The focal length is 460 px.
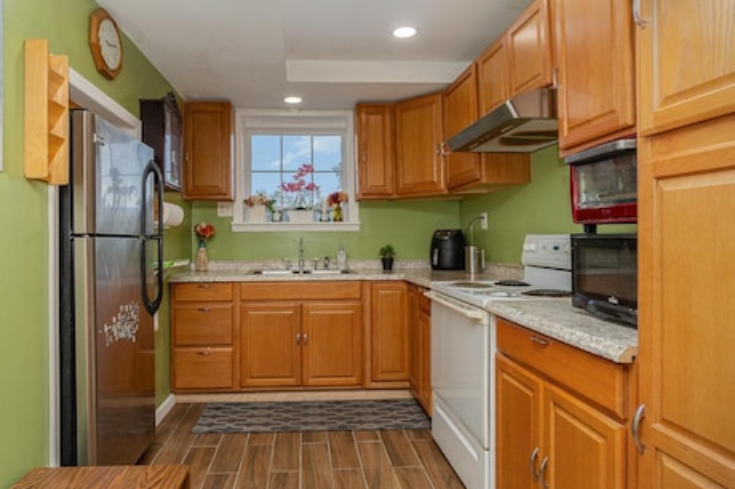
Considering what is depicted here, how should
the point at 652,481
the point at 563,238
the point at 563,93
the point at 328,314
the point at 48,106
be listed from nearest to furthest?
the point at 652,481 → the point at 48,106 → the point at 563,93 → the point at 563,238 → the point at 328,314

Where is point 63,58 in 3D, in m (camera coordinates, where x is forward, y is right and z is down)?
(1.58, -1.11, -0.68)

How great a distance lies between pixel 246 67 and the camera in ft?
9.42

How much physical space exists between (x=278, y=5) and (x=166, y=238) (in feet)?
5.75

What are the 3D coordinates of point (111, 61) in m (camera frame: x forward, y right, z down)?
(2.16, -1.27, -0.90)

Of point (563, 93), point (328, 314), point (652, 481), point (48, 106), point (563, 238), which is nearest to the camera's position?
point (652, 481)

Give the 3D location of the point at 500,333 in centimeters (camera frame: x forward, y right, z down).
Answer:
(190, 53, 36)

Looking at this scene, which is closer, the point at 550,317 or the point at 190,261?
the point at 550,317

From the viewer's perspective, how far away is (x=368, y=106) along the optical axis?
12.2 feet

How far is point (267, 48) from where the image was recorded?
2593 mm

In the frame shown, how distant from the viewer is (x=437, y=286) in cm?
266

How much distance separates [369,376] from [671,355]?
2593mm

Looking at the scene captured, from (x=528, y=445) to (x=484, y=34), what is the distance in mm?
2336

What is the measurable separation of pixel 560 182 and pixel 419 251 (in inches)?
66.7

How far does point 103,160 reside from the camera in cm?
186

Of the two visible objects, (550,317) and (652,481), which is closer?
(652,481)

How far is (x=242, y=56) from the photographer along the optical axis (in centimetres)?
269

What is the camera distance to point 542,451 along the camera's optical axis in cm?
159

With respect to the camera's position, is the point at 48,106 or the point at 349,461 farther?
the point at 349,461

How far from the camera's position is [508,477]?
1.84 meters

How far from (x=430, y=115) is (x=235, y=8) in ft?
5.75

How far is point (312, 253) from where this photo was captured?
401cm

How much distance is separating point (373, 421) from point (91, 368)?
6.01 ft
